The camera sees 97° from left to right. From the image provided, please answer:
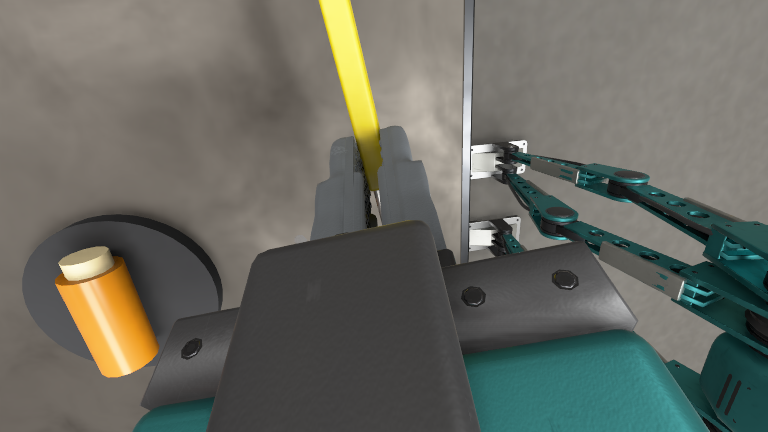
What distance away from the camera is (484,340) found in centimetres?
6.2

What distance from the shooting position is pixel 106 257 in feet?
0.682

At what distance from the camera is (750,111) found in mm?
1272

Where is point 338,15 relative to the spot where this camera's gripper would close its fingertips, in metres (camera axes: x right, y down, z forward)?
(-0.012, -0.049, -0.028)

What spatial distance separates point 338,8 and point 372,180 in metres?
0.068

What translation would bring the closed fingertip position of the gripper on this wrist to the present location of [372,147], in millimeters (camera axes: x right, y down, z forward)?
(0, -4, -7)

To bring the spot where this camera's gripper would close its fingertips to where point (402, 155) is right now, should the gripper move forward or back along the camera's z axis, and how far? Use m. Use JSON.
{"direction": "back", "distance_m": 0.028}

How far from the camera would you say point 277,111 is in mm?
223

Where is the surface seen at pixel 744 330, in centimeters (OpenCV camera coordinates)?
(48.3, 15.3, 46.0)

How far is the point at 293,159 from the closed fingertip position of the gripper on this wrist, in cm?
9.9

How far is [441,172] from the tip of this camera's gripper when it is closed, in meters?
0.111

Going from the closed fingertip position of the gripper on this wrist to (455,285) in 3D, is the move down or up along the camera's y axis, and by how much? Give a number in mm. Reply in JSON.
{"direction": "down", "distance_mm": 41}

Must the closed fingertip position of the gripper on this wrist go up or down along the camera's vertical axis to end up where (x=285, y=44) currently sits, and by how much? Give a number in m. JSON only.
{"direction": "up", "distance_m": 0.079}

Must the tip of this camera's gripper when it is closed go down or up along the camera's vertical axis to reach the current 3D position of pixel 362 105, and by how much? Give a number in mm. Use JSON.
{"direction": "up", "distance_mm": 19}

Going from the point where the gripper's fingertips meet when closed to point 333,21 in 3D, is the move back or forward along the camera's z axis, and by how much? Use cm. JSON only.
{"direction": "back", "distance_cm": 2.7}

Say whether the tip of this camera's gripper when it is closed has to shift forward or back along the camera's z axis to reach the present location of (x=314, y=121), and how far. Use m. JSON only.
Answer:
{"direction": "forward", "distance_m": 0.073}

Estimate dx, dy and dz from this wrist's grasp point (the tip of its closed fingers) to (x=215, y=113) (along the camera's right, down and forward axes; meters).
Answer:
(-0.102, -0.039, 0.061)

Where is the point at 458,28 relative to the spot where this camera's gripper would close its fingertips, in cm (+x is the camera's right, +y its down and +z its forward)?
(5.3, -9.5, 6.6)
